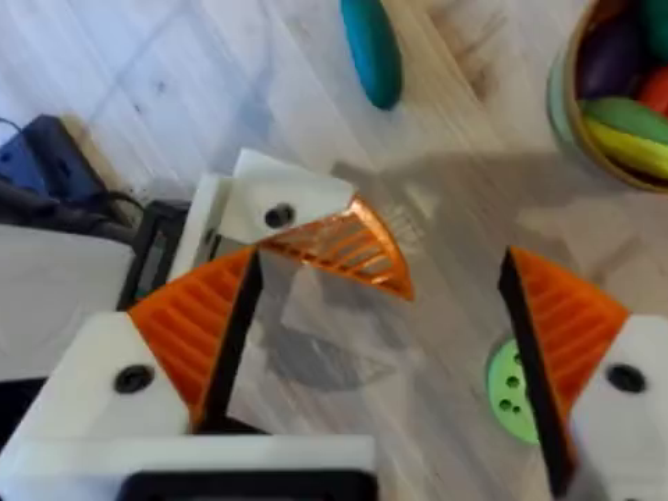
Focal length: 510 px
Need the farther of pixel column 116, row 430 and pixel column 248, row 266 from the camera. Pixel column 248, row 266
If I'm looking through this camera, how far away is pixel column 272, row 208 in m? 0.221 meters
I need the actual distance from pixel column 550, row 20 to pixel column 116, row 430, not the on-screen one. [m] 0.367 meters
